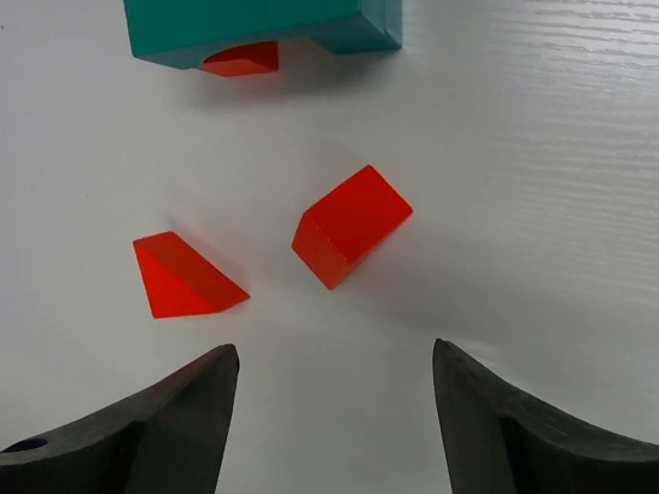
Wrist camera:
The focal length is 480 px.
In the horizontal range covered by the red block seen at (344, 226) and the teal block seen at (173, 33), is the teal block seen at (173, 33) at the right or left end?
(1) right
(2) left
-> (2)
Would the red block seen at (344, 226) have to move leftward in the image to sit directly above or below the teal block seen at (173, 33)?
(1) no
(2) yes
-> (2)
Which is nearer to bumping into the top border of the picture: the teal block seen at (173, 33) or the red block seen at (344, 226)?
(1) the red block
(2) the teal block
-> (2)
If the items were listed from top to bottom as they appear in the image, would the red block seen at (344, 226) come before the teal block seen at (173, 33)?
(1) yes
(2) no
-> (2)
